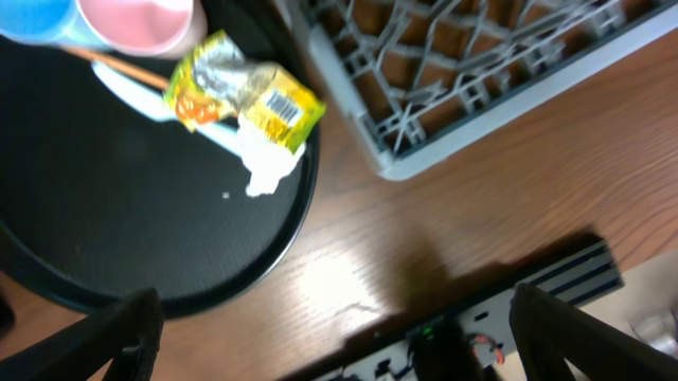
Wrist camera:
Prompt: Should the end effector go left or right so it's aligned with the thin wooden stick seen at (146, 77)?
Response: left

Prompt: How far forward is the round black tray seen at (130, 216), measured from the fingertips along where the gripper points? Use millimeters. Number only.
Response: 231

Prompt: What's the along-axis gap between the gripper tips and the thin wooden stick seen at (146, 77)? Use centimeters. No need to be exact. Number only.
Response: 26

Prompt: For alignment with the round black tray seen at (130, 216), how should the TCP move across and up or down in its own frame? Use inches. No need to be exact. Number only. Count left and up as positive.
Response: [8, -4]

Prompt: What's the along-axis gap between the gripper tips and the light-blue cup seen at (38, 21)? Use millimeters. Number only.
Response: 195

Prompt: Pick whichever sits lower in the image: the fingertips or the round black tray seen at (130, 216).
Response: the fingertips

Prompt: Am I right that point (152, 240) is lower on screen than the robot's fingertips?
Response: no

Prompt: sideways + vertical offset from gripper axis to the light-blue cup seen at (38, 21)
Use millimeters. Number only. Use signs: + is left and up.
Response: [212, 78]

